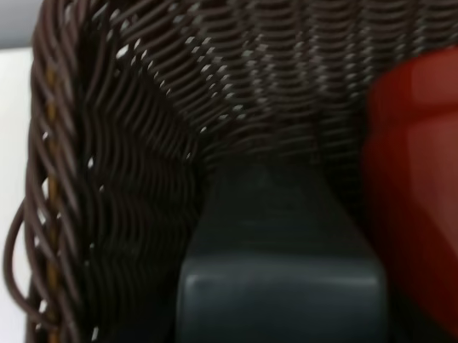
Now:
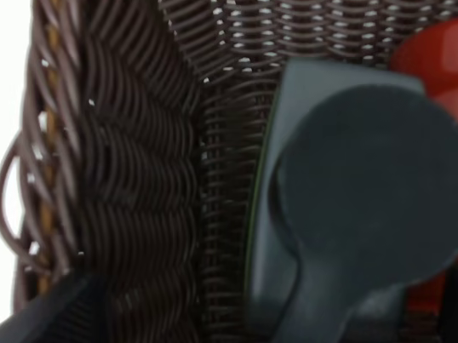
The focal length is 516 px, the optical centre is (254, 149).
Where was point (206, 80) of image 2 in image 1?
[203, 129]
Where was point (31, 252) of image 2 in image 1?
[41, 310]
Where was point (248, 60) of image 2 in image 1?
[241, 106]
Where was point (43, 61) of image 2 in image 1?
[43, 134]
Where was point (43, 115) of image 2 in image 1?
[45, 181]
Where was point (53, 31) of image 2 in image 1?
[50, 106]
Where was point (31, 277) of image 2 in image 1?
[41, 334]
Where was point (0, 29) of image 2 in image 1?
[11, 97]
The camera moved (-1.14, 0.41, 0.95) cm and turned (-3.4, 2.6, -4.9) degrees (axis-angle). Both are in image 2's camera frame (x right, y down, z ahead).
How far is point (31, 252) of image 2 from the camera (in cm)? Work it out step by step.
Same point in image 1: (41, 310)
Lens distortion: small
Corrected for the turn = (41, 310) rotated by (3.4, -2.6, 4.9) degrees = (5, 260)
Parallax in x = 5 − 31 = -26 px
Pixels from centre = 5 − 254 = -249 px
Depth = (focal length × move right − pixels from centre × move ahead) ÷ parallax = (516 × (-1.14) − (-249) × 0.95) ÷ (-26) = (-588.24 − (-236.55)) ÷ (-26) = -351.69 ÷ (-26) = 13.5 cm
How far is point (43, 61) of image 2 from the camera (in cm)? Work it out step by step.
Same point in image 1: (43, 134)
Lens distortion: small
Corrected for the turn = (43, 134) rotated by (3.4, -2.6, 4.9) degrees = (18, 83)
Parallax in x = 18 − 43 = -25 px
Pixels from centre = 18 − 254 = -236 px
Depth = (focal length × move right − pixels from centre × move ahead) ÷ parallax = (516 × (-1.14) − (-236) × 0.95) ÷ (-25) = (-588.24 − (-224.2)) ÷ (-25) = -364.04 ÷ (-25) = 14.6 cm
